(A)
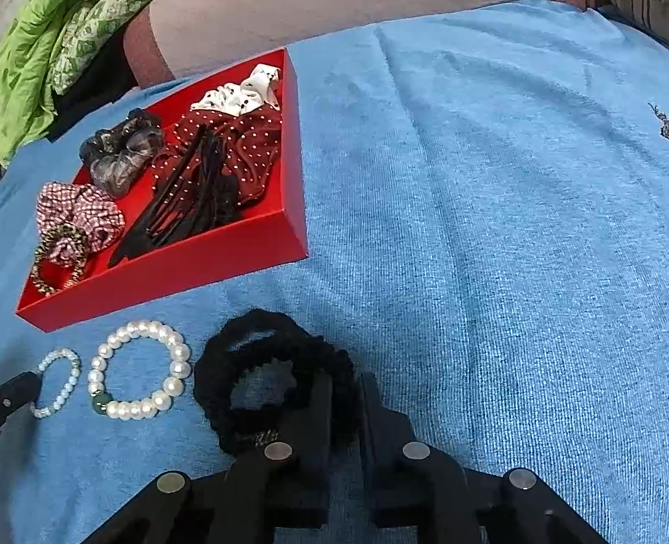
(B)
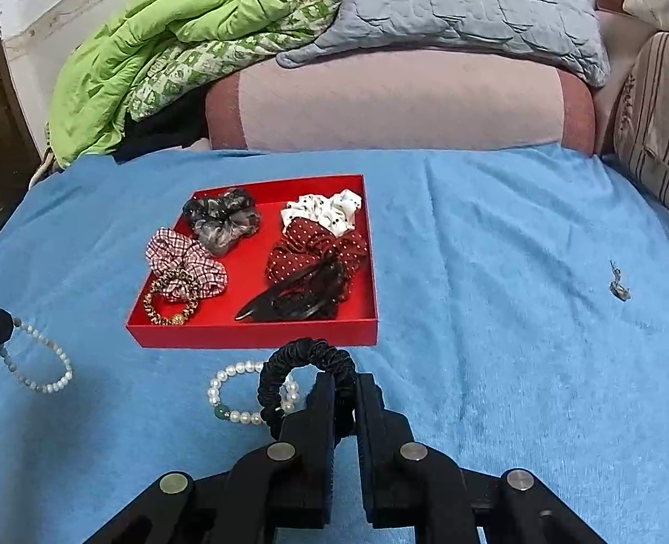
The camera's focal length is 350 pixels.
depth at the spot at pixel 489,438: 21.4 cm
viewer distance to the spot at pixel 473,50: 52.3 cm
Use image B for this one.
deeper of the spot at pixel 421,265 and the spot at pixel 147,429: the spot at pixel 421,265
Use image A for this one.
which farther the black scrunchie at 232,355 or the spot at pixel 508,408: the black scrunchie at 232,355
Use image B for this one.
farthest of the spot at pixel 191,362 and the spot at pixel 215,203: the spot at pixel 215,203
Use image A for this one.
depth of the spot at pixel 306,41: 41.1 cm
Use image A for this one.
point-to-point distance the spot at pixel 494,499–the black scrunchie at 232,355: 11.6 cm
